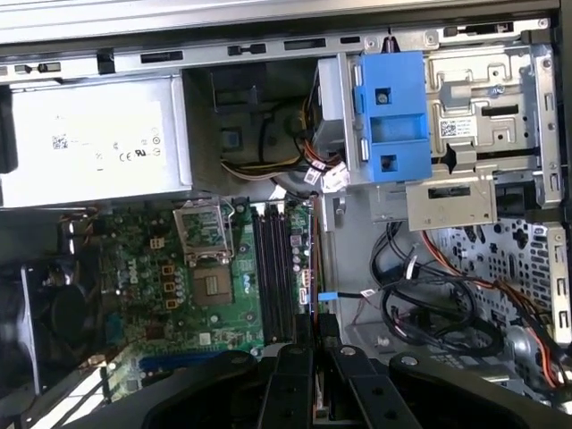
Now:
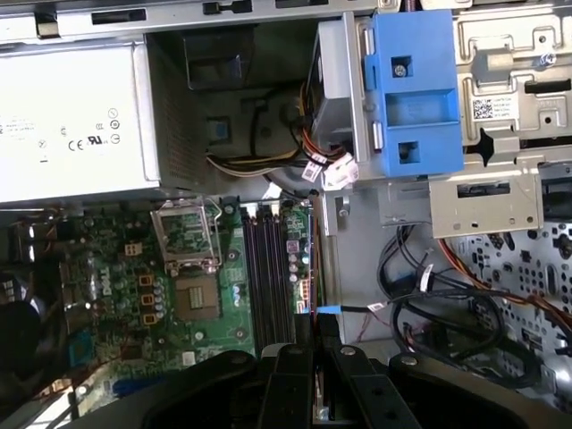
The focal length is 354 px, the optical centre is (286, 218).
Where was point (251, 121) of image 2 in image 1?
[259, 131]
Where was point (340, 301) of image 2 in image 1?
[337, 288]
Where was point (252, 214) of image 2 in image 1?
[261, 213]
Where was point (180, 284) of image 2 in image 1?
[197, 274]
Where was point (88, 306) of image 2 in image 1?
[117, 292]
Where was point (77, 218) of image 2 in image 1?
[107, 216]
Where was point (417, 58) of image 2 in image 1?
[395, 89]
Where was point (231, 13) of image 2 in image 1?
[250, 54]
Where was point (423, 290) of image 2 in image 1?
[408, 278]
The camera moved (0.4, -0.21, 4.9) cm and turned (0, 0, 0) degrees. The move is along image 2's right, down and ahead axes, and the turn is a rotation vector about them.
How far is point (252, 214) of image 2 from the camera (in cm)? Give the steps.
Match in image 1: (261, 213)
Lens distortion: small
Without the rotation = (261, 213) rotated by (0, 0, 0) degrees = (261, 213)
Disparity in x = 261 - 252 = 9 px, too small to triangulate
Estimated depth ≈ 32.1 cm
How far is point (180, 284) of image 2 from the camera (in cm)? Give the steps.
Match in image 1: (197, 274)
Lens distortion: small
Without the rotation = (197, 274) rotated by (0, 0, 0) degrees = (197, 274)
Disparity in x = 197 - 180 = 17 px
Pixels from centre = 197 - 286 = -89 px
Depth = (focal length · move right - pixels from centre · move ahead) / disparity = (354 · 0.4 - (-89) · 4.9) / 17 = (141.6 - (-436.1)) / 17 = 577.7 / 17 = 34.0 cm
